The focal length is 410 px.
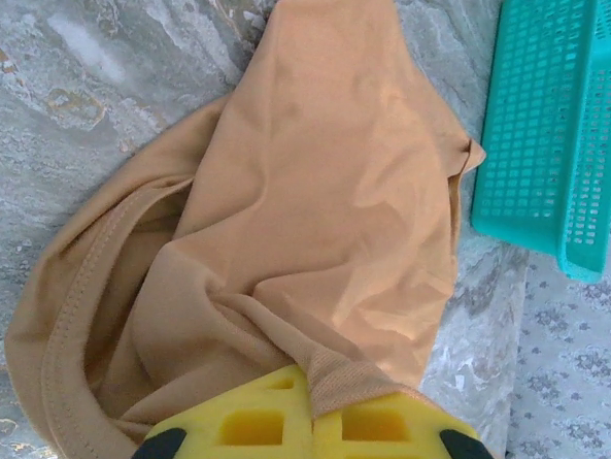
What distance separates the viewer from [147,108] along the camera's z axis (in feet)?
0.63

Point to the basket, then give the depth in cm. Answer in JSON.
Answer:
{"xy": [565, 122], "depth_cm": 39.0}

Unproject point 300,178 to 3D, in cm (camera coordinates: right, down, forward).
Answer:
(-0.3, -3.1, 24.8)

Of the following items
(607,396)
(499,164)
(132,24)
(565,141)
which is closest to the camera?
(132,24)

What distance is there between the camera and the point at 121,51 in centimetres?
18.1

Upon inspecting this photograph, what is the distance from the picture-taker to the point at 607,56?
56.8 cm

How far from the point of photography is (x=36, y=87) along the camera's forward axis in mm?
159

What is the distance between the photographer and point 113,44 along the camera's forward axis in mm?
179

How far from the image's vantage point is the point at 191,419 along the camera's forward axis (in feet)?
0.22

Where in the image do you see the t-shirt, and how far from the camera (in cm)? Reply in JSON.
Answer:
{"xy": [320, 183], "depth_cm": 25.9}

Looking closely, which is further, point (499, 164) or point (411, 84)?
point (499, 164)

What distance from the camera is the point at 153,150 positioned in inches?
7.53

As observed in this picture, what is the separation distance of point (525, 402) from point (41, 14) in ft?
2.71

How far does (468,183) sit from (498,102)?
97 mm

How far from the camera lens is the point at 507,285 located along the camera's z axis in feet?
1.93

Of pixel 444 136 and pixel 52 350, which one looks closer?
pixel 52 350

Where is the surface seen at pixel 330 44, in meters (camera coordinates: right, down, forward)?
(0.016, -0.119, 0.262)

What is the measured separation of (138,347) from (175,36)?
14.7 centimetres

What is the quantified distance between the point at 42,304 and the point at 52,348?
0.02 m
